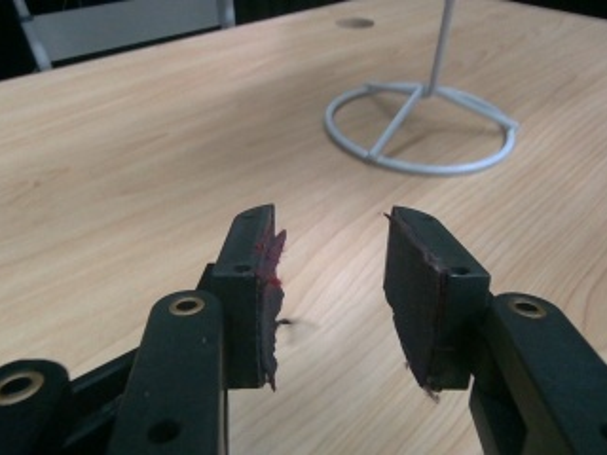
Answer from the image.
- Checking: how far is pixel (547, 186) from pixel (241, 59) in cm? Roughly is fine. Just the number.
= 31
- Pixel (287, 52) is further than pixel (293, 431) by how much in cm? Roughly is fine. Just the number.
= 30
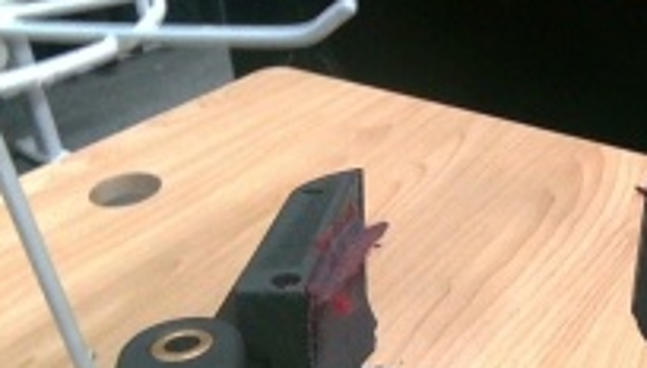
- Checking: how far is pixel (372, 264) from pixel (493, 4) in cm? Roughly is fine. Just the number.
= 111
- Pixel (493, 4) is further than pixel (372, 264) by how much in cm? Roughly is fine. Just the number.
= 98
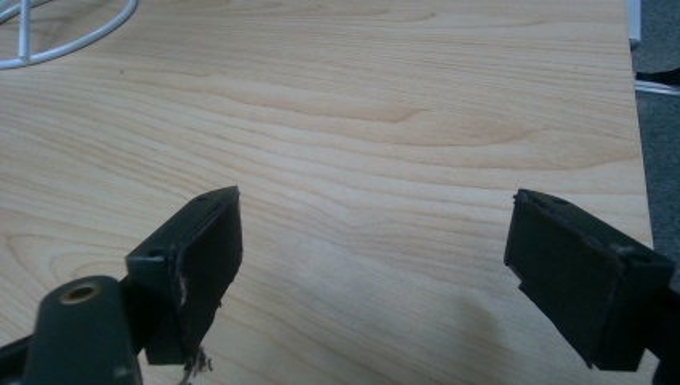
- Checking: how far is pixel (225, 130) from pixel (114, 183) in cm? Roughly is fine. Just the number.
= 6
